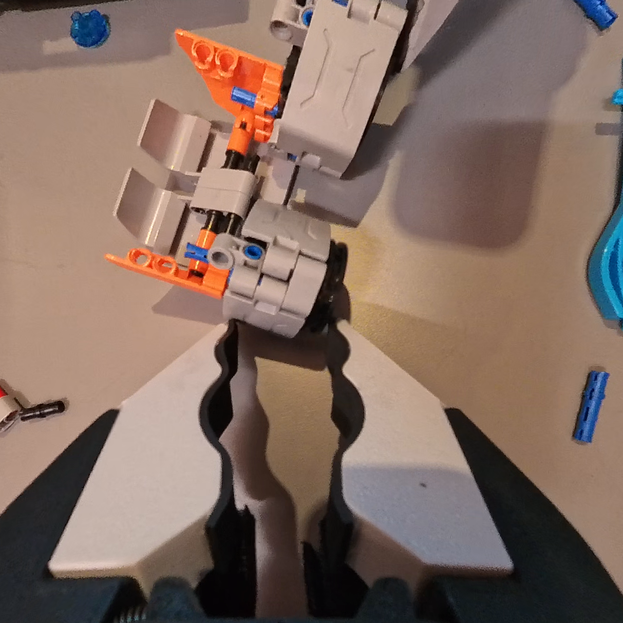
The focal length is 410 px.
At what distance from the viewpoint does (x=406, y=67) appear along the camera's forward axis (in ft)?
0.474

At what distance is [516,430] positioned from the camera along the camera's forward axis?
0.144 meters

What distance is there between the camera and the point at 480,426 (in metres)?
0.145

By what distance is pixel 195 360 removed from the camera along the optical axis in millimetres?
107

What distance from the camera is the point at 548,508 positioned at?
2.74 inches

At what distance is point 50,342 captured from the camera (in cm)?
16.1

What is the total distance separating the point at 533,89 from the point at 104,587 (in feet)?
0.664

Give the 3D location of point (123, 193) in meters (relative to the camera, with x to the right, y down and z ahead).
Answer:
(-0.066, -0.039, 0.147)

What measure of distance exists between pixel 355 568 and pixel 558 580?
0.101 feet

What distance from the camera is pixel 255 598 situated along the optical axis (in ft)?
0.441

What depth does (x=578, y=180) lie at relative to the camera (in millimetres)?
163

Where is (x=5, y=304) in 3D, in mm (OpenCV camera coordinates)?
(-128, -2, 166)

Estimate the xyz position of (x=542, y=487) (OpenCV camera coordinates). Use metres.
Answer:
(0.078, 0.061, 0.139)

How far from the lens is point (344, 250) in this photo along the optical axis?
13.2 cm
